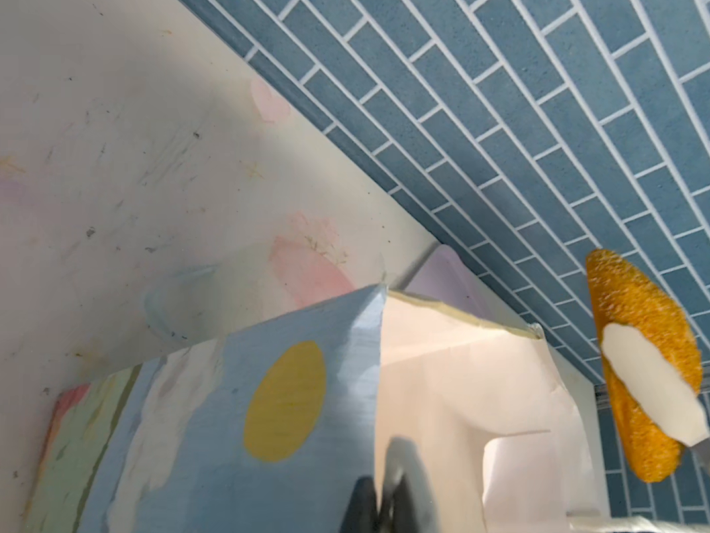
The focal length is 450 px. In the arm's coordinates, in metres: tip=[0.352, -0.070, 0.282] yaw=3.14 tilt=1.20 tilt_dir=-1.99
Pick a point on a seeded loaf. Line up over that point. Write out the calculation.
Seeded loaf: pixel (636, 297)
Spot straight below the gripper: (97, 517)
Offset right in the image ≈ 0.299 m
Offset up in the image ≈ 0.138 m
Image right, in the arm's axes = (cos(yaw), sin(yaw)) = (cos(3.14), sin(3.14)) = (-1.000, 0.002)
Image up, in the arm's axes = (-sin(yaw), cos(yaw)) = (-0.002, -1.000)
Move = offset right × image right + offset up × image up = 0.299 × (-1.000, 0.002) + 0.138 × (-0.002, -1.000) = (-0.299, -0.137) m
Target = tip + move = (0.352, -0.070) + (-0.299, -0.137) = (0.053, -0.207) m
Length of the move = √((-0.299)² + (-0.137)²) = 0.329 m
Already lined up (within 0.02 m)? 0.329 ≥ 0.02, so no
